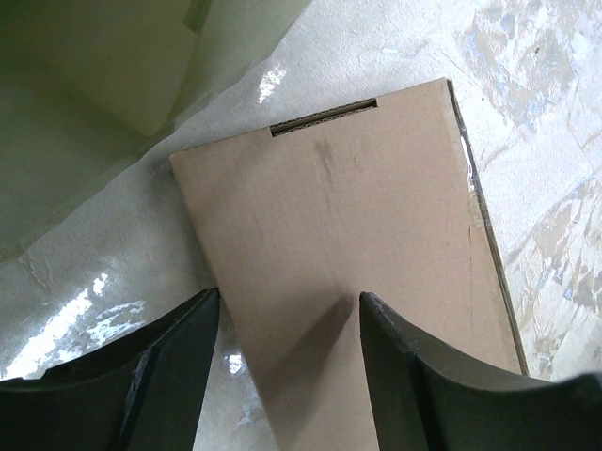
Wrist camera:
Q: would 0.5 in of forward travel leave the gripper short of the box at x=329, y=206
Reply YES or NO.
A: YES
